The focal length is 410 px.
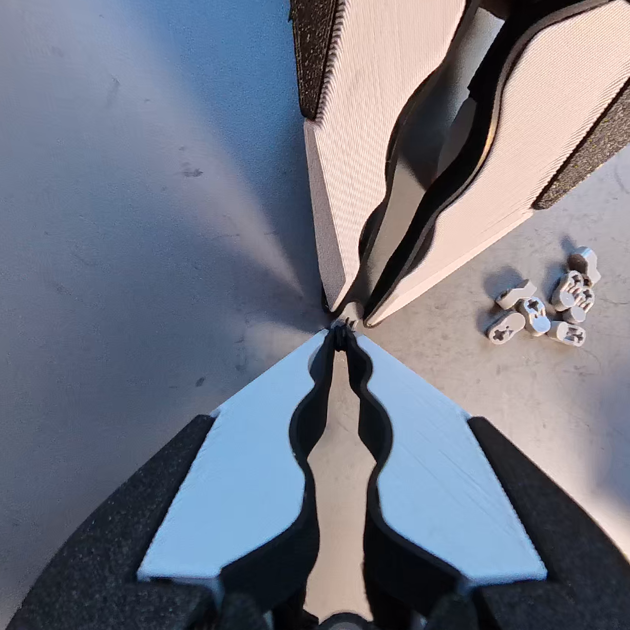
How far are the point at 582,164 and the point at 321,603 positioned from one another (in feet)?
0.567

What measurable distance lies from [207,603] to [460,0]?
0.389ft

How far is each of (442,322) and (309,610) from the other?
0.128 meters

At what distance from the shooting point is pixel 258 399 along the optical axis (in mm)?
101

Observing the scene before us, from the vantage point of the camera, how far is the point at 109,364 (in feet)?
0.489

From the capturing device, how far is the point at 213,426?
9.3 cm

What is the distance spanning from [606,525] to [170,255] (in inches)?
8.49

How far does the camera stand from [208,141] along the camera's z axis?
6.21 inches

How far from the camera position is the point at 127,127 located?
6.11 inches

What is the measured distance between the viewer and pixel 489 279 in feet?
0.545

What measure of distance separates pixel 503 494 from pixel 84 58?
17.8 centimetres

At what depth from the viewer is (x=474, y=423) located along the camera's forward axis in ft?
0.294

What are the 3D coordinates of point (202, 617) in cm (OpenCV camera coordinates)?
(-1.6, 4.4, 5.4)

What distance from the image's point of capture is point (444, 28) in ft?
0.311

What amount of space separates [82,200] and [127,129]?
0.028 m

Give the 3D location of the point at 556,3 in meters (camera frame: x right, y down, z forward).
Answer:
(0.050, -0.062, 0.093)

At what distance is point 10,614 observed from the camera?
0.139 m

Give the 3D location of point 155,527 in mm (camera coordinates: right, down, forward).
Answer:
(-27, 37, 68)
